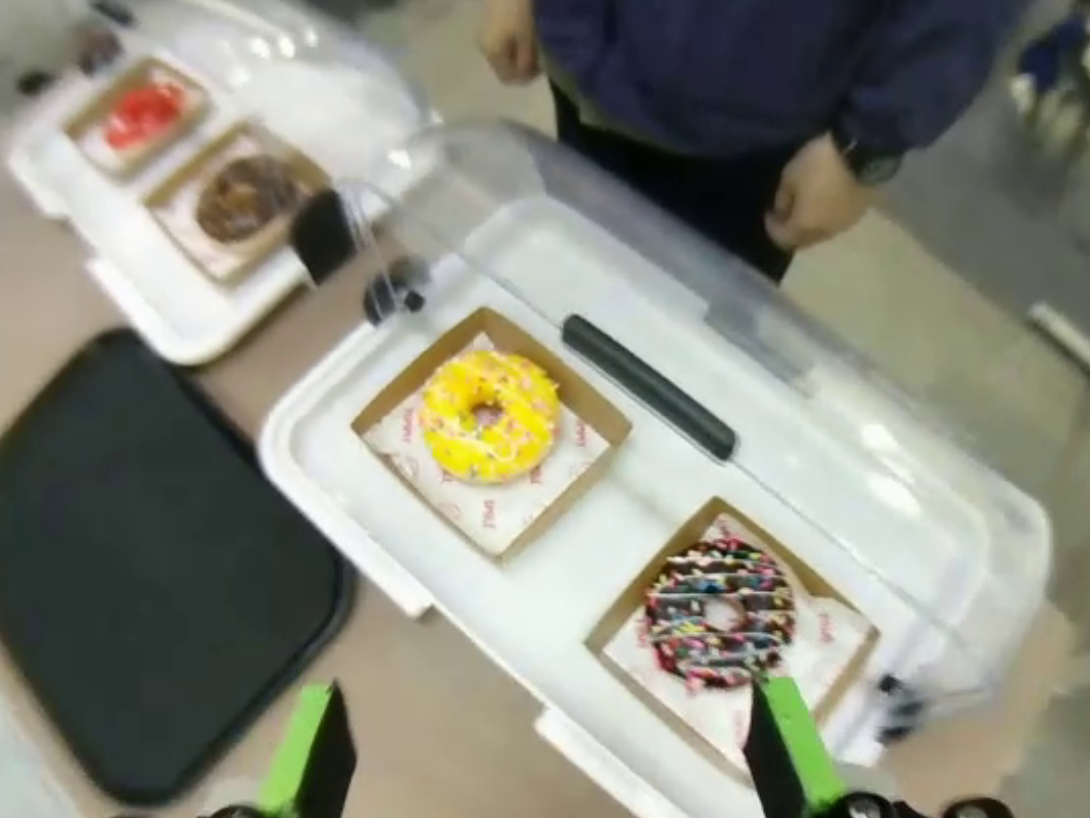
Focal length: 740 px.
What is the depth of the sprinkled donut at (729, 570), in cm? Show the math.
Real span ≈ 9.0 cm
Opposite edges: (654, 646), (786, 580)
Apparent span = √((786 − 654)² + (646 − 580)²) = 148 px
Distance = focal length × real span / apparent span = 740 × 9.0 / 148 = 45.0 cm
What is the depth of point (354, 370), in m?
0.502
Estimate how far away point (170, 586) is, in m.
0.459
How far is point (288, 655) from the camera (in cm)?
44.7
